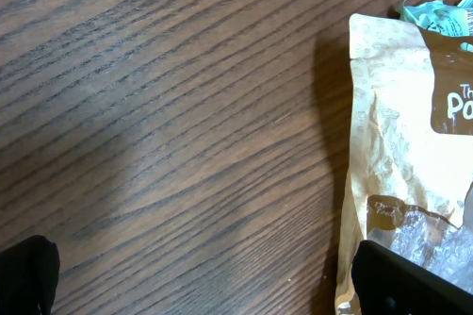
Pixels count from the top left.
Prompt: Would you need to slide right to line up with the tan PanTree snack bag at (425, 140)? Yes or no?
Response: Yes.

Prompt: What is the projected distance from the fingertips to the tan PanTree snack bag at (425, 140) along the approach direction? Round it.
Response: 7 centimeters.

